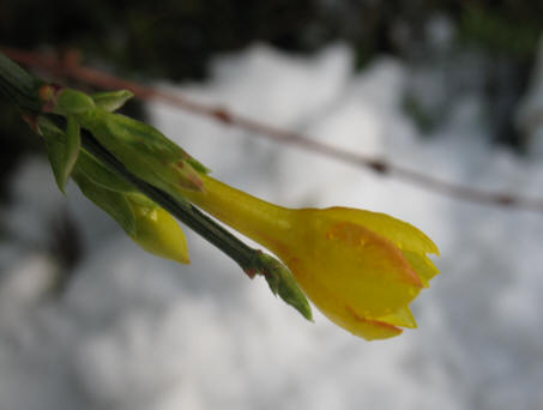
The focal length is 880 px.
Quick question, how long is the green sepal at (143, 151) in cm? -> 1.3 centimeters.
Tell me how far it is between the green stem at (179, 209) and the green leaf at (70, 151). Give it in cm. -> 1.1 centimeters.
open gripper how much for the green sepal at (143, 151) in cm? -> 0.5 centimeters.
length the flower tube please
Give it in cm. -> 2.4 centimeters.
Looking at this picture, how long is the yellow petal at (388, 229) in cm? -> 1.1 centimeters.
